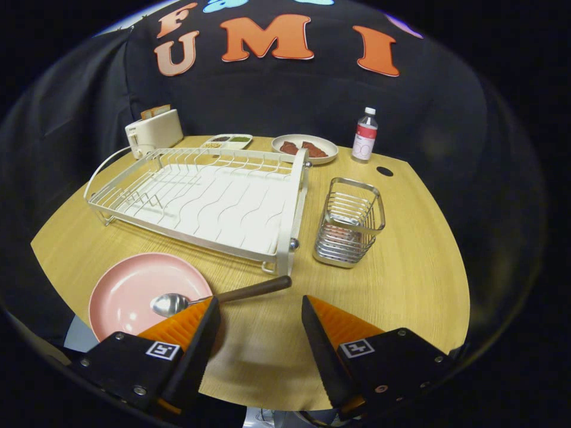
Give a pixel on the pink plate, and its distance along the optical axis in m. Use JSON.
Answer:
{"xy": [129, 290], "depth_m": 0.181}

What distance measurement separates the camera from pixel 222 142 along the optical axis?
567 mm

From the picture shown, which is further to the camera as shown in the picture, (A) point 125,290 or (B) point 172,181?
(B) point 172,181

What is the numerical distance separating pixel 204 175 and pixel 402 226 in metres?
0.443

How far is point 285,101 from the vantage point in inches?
23.21

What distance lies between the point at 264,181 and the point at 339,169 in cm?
21.2

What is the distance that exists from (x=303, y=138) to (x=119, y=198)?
575 mm

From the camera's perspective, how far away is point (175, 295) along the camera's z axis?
180 mm

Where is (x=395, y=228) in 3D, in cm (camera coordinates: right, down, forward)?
(21.0, 2.9, 32.6)

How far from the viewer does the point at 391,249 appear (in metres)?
0.286

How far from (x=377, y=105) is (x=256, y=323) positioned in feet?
2.449

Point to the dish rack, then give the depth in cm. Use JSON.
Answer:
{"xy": [206, 195], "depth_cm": 35.8}

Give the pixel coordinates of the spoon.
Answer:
(206, 296)

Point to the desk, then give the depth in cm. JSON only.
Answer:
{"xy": [407, 279], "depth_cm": 24.0}

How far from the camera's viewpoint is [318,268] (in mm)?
253

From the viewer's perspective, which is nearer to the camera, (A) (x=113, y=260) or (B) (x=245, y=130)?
(A) (x=113, y=260)

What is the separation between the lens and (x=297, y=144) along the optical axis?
0.585 m

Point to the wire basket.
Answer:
[348, 223]

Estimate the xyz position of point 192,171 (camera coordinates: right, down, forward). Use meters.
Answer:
(-0.225, -0.123, 0.429)

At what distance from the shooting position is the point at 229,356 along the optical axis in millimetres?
149

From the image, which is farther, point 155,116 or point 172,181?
point 155,116

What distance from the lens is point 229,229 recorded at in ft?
0.971
